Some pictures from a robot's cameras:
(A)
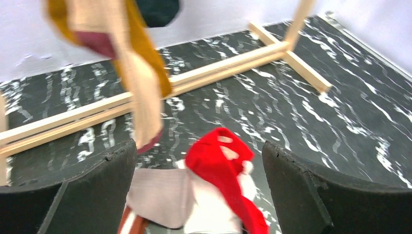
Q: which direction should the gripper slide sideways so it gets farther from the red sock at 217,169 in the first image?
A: left
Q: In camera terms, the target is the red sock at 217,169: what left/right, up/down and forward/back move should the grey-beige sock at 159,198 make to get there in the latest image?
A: right: 79 mm, up: 48 mm, back: 28 mm
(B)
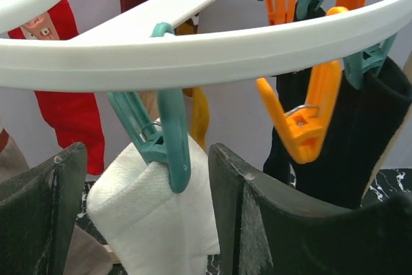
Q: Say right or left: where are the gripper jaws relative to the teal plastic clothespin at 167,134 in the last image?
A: left
